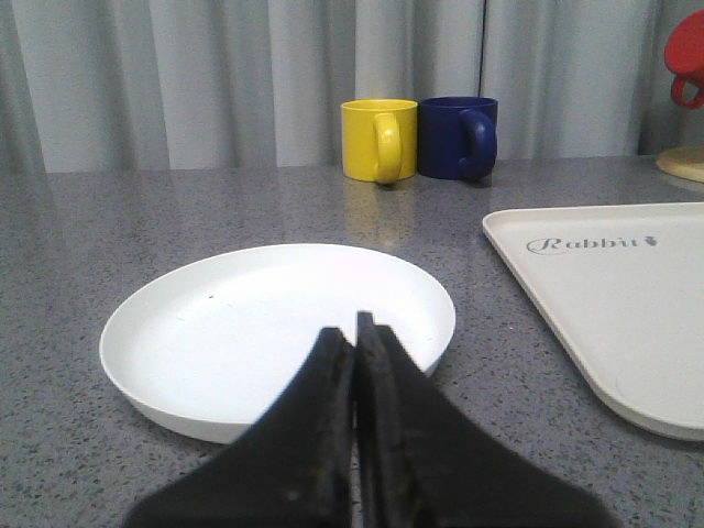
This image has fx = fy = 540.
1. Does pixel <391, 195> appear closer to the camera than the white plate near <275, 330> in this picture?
nope
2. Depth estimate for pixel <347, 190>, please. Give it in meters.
about 0.582 meters
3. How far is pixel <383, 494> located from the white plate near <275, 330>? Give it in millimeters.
about 244 millimeters
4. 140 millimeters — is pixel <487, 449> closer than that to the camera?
yep
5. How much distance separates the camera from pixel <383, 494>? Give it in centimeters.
about 7.7 centimeters
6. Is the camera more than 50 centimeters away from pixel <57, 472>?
nope
